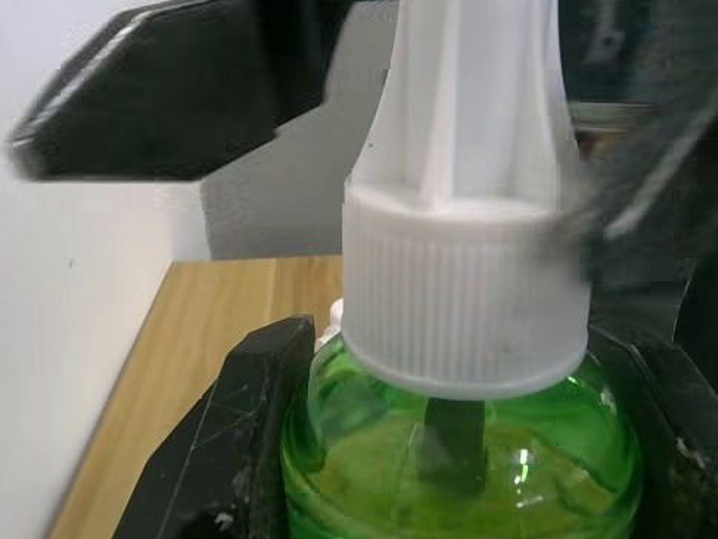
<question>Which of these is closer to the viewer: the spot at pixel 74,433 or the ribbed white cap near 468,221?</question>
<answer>the ribbed white cap near 468,221</answer>
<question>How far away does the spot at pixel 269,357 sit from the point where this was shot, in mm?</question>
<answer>Estimated at 76 mm.</answer>
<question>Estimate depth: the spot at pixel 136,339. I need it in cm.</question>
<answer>Approximately 46.5 cm.</answer>
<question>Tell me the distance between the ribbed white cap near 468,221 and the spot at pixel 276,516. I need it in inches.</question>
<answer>Roughly 1.5 in in a straight line.</answer>
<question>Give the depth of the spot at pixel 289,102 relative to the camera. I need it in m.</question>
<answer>Approximately 0.117 m.</answer>
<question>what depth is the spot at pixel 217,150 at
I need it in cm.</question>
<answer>About 10.0 cm from the camera.</answer>
